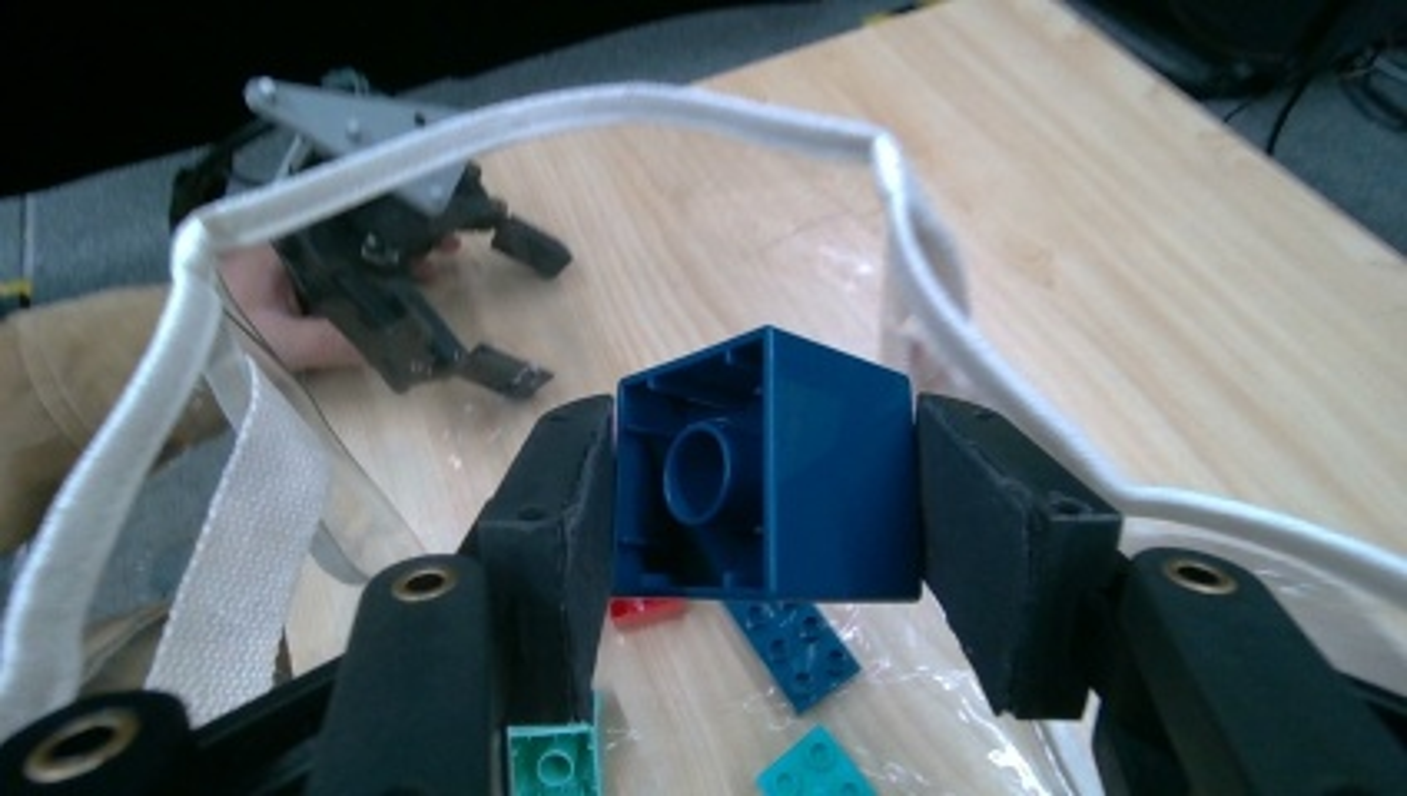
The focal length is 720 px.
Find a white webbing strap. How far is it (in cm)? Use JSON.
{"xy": [217, 651], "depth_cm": 16.1}
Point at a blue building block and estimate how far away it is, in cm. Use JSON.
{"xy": [735, 532], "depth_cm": 9.1}
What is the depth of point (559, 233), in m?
0.43
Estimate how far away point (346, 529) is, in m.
0.24
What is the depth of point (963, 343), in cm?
13.2
